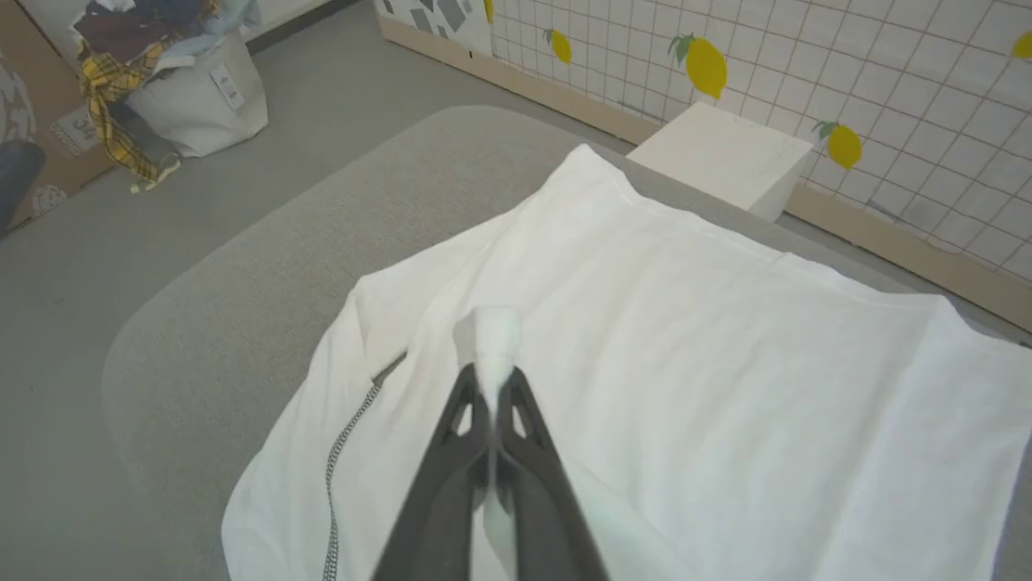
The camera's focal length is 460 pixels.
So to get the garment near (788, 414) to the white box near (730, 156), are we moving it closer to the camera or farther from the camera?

farther

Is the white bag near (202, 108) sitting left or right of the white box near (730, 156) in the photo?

left

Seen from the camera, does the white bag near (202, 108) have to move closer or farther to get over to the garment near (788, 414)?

closer

